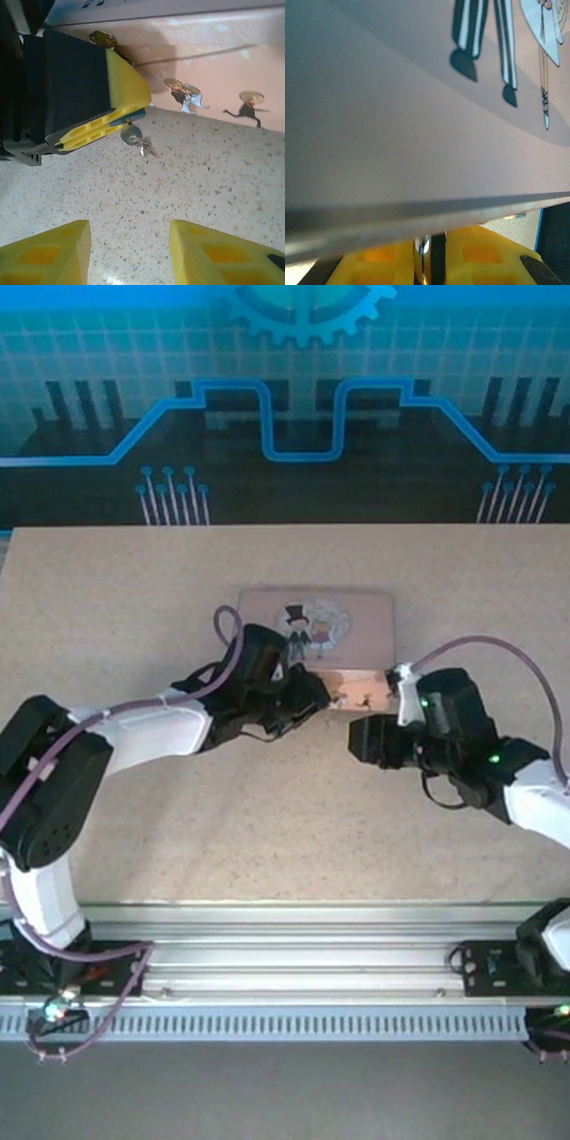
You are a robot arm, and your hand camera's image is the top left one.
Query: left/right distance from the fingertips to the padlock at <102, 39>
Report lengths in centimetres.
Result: 1.7 centimetres to the left
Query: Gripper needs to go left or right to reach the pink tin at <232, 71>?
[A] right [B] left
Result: A
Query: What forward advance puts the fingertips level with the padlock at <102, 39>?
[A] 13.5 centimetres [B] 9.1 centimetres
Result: B
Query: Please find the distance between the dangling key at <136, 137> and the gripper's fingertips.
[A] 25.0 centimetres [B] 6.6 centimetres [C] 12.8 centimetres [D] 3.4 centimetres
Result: B
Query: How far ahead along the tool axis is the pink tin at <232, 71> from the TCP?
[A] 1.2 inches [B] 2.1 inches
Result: B
